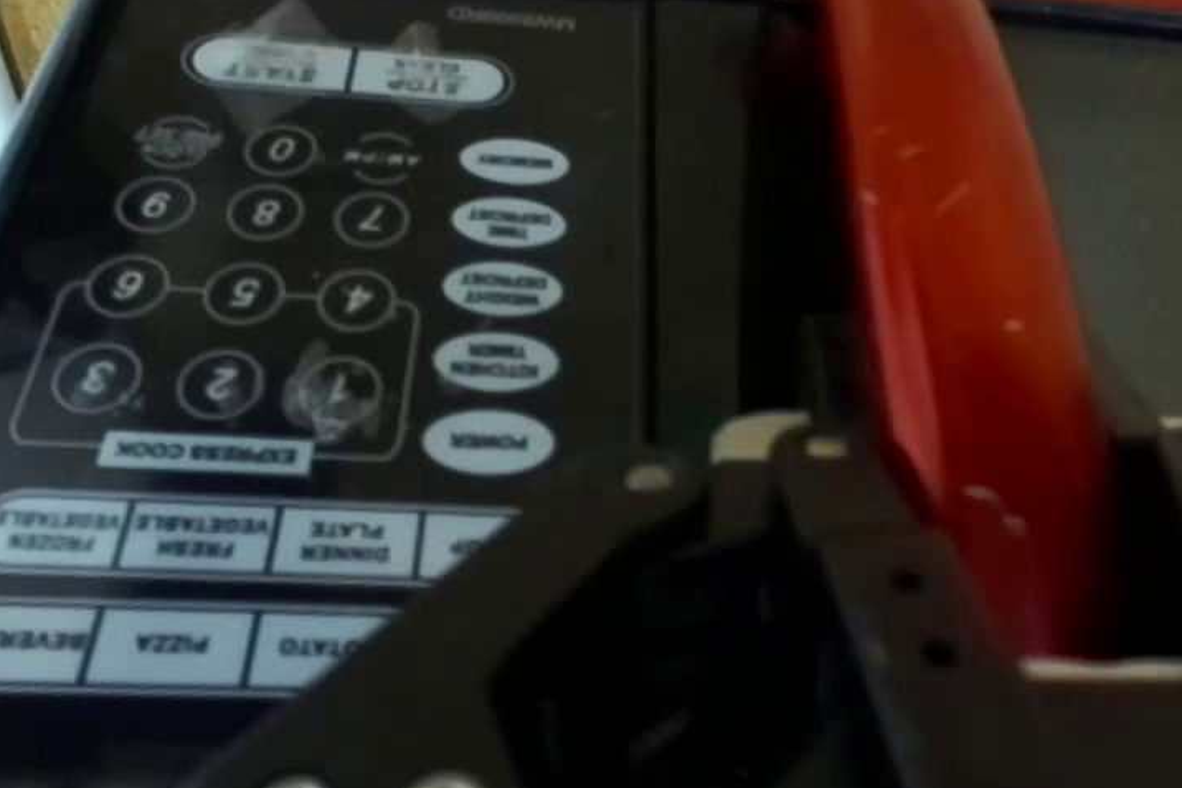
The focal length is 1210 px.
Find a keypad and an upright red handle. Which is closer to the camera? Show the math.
Keypad: pixel (248, 293), depth ~ 17.1 cm
Upright red handle: pixel (940, 187), depth ~ 14.8 cm
Compare the depths: 14.8 < 17.1
Answer: upright red handle
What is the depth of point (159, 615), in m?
0.141
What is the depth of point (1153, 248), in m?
0.213
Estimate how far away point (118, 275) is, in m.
0.169
